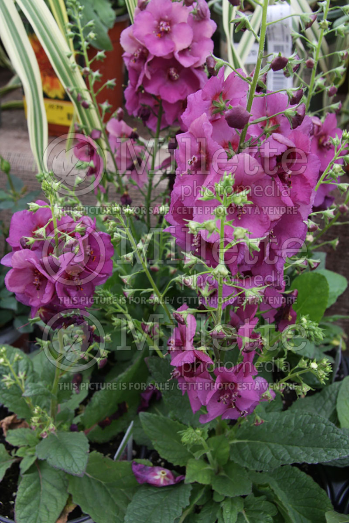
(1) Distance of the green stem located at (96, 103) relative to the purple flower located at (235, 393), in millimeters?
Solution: About 235 mm
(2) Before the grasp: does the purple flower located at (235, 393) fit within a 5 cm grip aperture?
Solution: Yep
